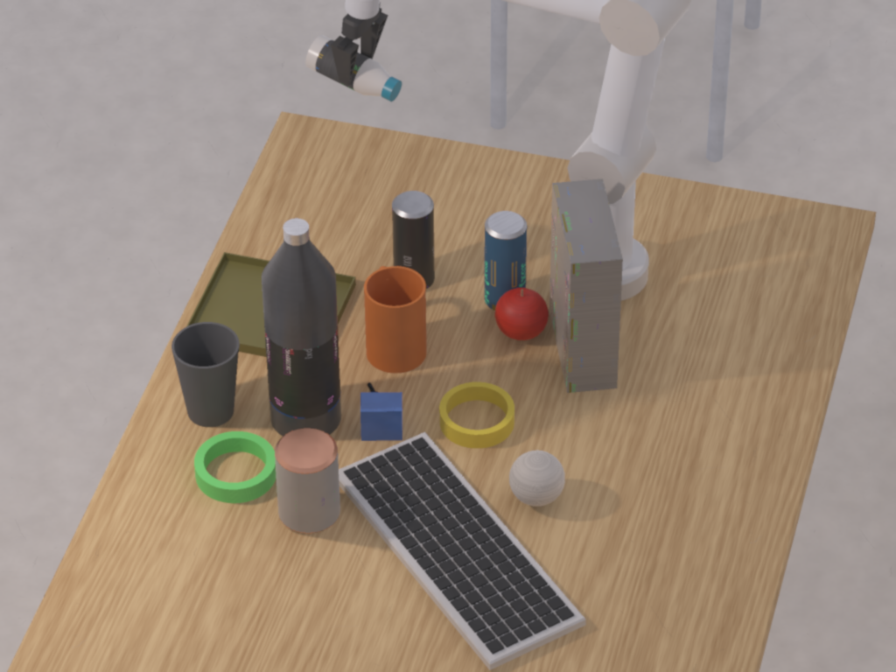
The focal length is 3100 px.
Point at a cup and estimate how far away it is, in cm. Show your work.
Location: (207, 371)
Endpoints: (199, 323), (224, 422)
Size in pixels = sqrt((224 - 199)**2 + (422 - 323)**2) = 102 px
Actual size ~ 12.7 cm
Depth = focal length * actual size / size in pixels = 3100 * 12.7 / 102 = 386.0 cm
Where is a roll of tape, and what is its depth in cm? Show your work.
Location: (238, 488)
Endpoints: (194, 467), (275, 467)
Size in pixels = 275 - 194 = 81 px
Actual size ~ 9.7 cm
Depth = focal length * actual size / size in pixels = 3100 * 9.7 / 81 = 371.2 cm
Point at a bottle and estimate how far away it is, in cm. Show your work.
Location: (301, 335)
Endpoints: (264, 328), (337, 325)
Size in pixels = sqrt((337 - 264)**2 + (328 - 325)**2) = 73 px
Actual size ~ 8.6 cm
Depth = focal length * actual size / size in pixels = 3100 * 8.6 / 73 = 365.2 cm
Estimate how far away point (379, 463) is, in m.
3.75
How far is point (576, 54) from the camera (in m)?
5.52
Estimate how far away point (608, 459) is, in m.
3.77
